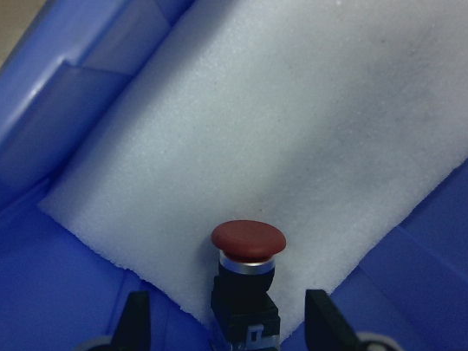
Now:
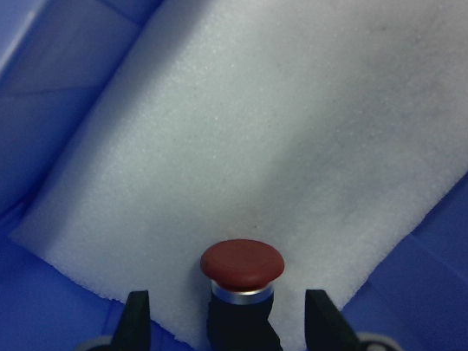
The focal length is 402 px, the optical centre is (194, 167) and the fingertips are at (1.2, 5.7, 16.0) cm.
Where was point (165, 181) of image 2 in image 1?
[183, 164]
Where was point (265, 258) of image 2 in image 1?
[269, 235]
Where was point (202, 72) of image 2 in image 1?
[222, 69]
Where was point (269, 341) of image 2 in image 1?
[268, 310]
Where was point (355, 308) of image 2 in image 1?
[347, 291]
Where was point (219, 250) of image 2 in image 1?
[228, 226]
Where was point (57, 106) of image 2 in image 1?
[101, 87]
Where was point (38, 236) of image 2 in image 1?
[64, 206]
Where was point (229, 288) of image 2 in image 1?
[236, 259]
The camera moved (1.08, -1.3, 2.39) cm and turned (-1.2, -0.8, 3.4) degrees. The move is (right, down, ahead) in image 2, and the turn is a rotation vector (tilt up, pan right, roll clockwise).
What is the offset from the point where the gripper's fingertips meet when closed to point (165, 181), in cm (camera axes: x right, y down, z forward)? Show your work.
In image 1: (183, 164)
Lens distortion: small
Corrected for the turn = (183, 164) rotated by (1.2, 0.8, -3.4) degrees = (188, 156)
Disparity in y = 156 - 181 = -25 px
Pixels from centre = 156 - 167 = -11 px
Depth = (focal length * move down - pixels from centre * move ahead) / disparity = (402 * (-1.3) - (-11) * 2.39) / (-25) = (-522.6 - (-26.29)) / (-25) = -496.31 / (-25) = 19.9 cm
Right of the camera = (x - centre x) * depth / focal length = (165 - 194) * 19.9 / 402 = -1.4 cm
Down from the camera = (y - centre y) * depth / focal length = (181 - 167) * 19.9 / 402 = 0.7 cm
From the fingertips = (right, down, depth) - fingertips = (-1.4, 0.7, 19.9) - (1.2, 5.7, 16.0) = (-2.6, -5.0, 3.9) cm
Between the fingers? no
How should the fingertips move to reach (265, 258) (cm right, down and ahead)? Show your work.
In image 1: (269, 235)
Lens distortion: small
Corrected for the turn = (269, 235) rotated by (1.2, 0.8, -3.4) degrees = (278, 222)
Disparity in y = 222 - 258 = -36 px
Pixels from centre = 222 - 167 = 55 px
Depth = (focal length * move down - pixels from centre * move ahead) / disparity = (402 * (-1.3) - 55 * 2.39) / (-36) = (-522.6 - 131.45) / (-36) = -654.05 / (-36) = 18.2 cm
Right of the camera = (x - centre x) * depth / focal length = (265 - 194) * 18.2 / 402 = 3.2 cm
Down from the camera = (y - centre y) * depth / focal length = (258 - 167) * 18.2 / 402 = 4.1 cm
From the fingertips = (right, down, depth) - fingertips = (3.2, 4.1, 18.2) - (1.2, 5.7, 16.0) = (2.0, -1.6, 2.2) cm
Between the fingers? no
